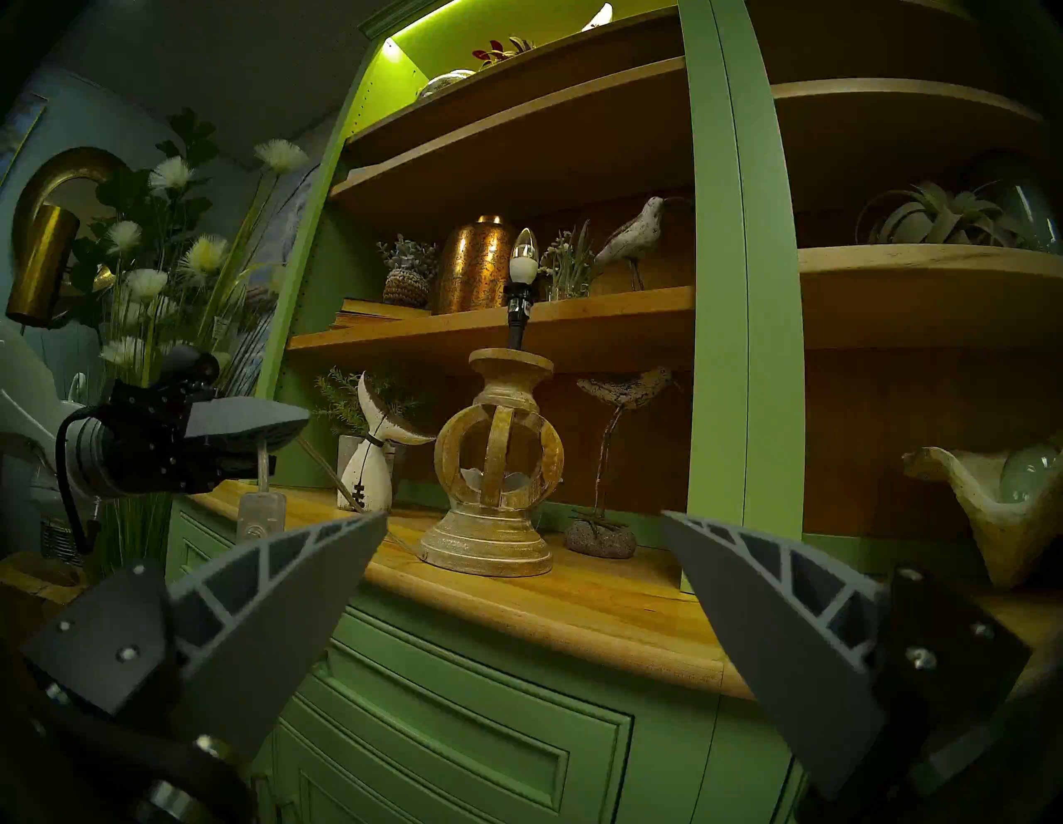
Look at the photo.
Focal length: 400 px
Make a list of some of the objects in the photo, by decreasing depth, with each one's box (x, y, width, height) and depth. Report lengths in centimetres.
- white artificial flower: [254, 139, 55, 37], 99.6 cm
- white artificial flower: [148, 296, 31, 24], 97.1 cm
- white artificial flower: [149, 156, 43, 37], 95.4 cm
- white artificial flower: [126, 269, 42, 33], 87.0 cm
- white artificial flower: [179, 235, 49, 45], 84.9 cm
- pineapple shaped planter: [378, 235, 60, 73], 84.7 cm
- book: [338, 298, 93, 21], 81.7 cm
- air plant: [314, 366, 115, 71], 78.5 cm
- air plant: [472, 36, 63, 34], 78.2 cm
- copper vase: [436, 215, 80, 99], 72.0 cm
- white whale tail figurine: [337, 372, 98, 140], 65.0 cm
- air plant: [538, 221, 56, 79], 63.4 cm
- bird figurine: [593, 196, 98, 95], 61.5 cm
- bird figurine: [566, 367, 105, 191], 52.3 cm
- wooden lamp base: [418, 349, 145, 228], 38.1 cm

